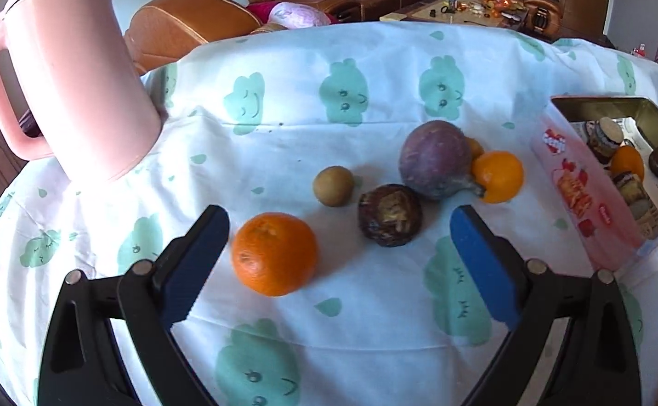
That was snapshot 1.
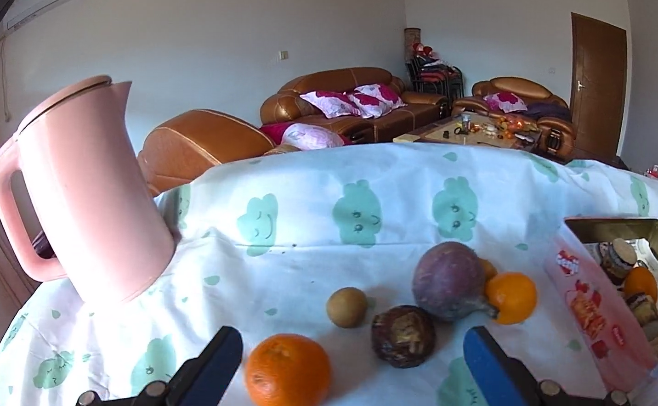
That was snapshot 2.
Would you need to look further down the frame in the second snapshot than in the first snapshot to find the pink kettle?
Yes
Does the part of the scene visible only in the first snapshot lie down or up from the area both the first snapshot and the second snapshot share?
Down
